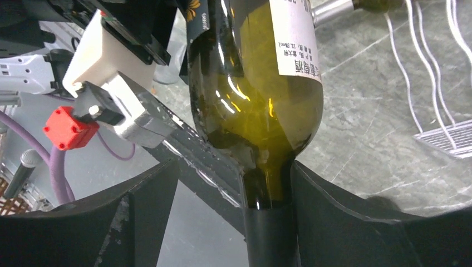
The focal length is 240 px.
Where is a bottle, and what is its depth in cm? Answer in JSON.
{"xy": [254, 79], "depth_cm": 11.9}
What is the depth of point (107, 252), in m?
0.07
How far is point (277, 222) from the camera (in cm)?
12.4
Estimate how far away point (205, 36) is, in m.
0.12
